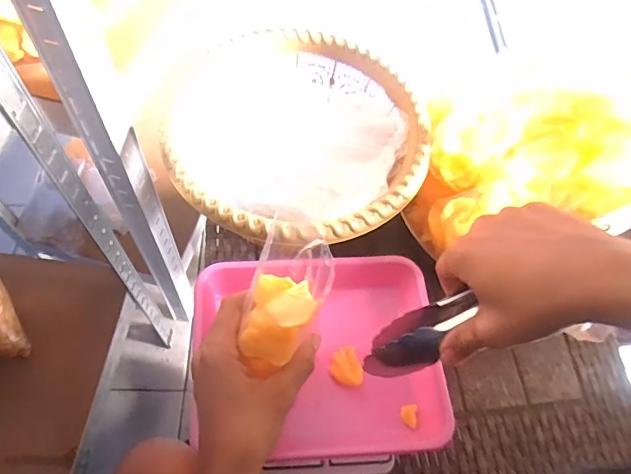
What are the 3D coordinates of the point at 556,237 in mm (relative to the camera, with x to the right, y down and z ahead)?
(140, 1, 277)

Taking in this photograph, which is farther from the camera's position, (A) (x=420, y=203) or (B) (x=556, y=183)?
(A) (x=420, y=203)

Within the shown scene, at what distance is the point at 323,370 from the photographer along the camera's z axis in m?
0.46

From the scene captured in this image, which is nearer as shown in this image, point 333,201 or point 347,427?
point 347,427

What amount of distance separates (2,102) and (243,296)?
0.23m

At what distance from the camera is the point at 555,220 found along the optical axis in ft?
0.95

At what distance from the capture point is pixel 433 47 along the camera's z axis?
1504 millimetres

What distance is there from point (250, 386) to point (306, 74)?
385 millimetres

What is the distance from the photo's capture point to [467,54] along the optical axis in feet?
4.84

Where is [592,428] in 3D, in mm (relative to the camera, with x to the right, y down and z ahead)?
(279, 193, 480)

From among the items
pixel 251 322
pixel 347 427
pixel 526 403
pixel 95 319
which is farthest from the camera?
pixel 95 319

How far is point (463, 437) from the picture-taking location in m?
0.46

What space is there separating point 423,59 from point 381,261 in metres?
1.22

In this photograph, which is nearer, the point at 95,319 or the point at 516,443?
the point at 516,443

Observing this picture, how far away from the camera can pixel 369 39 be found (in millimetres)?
1477

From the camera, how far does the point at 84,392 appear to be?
61.5 cm

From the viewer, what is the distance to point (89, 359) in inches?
25.29

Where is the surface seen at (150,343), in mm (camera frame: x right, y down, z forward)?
(-336, 216, 933)

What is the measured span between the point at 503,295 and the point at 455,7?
4.870 ft

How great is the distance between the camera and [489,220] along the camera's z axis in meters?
0.31

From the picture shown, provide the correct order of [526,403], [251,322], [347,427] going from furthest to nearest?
[526,403], [347,427], [251,322]

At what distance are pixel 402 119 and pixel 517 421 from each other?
1.098 ft

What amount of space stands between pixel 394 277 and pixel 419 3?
1327 mm
